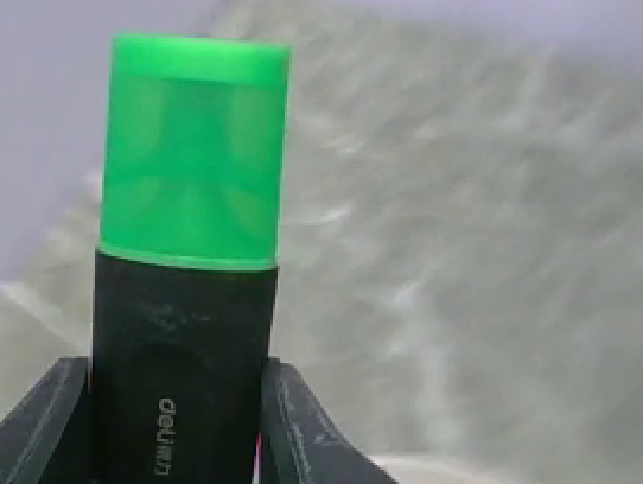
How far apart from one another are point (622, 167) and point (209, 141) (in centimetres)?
49.5

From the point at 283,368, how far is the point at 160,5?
1.549 feet

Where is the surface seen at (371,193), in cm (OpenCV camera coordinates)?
(2.8, -2.8, 54.5)

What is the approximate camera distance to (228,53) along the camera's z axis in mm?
129

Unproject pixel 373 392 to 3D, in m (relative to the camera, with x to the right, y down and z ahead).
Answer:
(0.024, 0.072, 0.448)

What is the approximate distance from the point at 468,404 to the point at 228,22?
1.100 ft

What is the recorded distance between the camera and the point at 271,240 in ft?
0.444

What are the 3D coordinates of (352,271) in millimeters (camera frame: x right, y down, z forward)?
(15, 16, 501)

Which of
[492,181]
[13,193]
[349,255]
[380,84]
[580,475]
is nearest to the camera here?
[580,475]

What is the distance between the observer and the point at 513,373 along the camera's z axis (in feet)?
1.523

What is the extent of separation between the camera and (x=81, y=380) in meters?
0.127

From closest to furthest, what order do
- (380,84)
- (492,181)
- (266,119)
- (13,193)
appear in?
(266,119)
(13,193)
(492,181)
(380,84)

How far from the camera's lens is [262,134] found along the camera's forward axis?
0.132m

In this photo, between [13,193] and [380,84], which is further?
[380,84]

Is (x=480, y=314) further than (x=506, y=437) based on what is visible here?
Yes

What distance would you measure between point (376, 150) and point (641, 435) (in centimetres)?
22.3

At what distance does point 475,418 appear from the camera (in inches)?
17.47

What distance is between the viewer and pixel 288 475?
0.097 meters

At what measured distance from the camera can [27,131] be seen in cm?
46.0

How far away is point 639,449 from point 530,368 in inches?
2.40

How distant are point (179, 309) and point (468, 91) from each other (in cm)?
51.5

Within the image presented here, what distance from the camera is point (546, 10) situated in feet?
2.199

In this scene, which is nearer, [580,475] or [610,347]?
[580,475]
